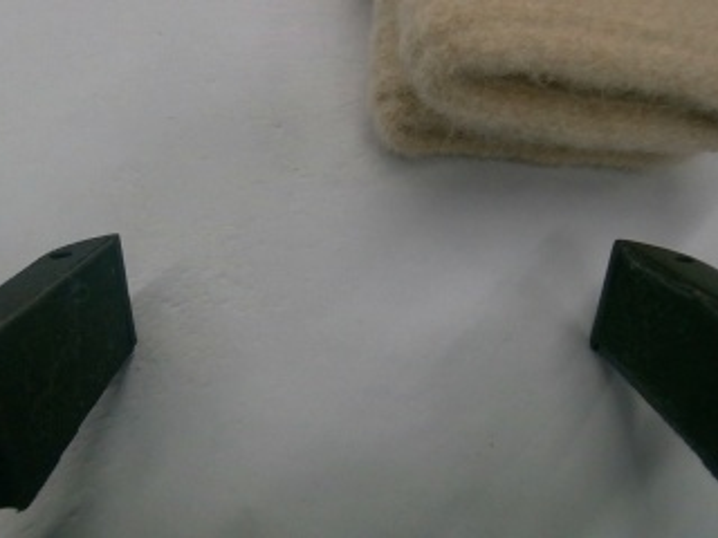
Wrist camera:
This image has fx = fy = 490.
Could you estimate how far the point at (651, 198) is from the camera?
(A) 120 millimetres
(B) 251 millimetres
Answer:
A
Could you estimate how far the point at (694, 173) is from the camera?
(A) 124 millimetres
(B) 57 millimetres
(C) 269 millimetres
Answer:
A
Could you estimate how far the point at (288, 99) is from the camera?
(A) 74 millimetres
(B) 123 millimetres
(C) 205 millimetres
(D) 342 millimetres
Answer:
B
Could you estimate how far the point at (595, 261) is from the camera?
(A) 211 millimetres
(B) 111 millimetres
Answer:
B
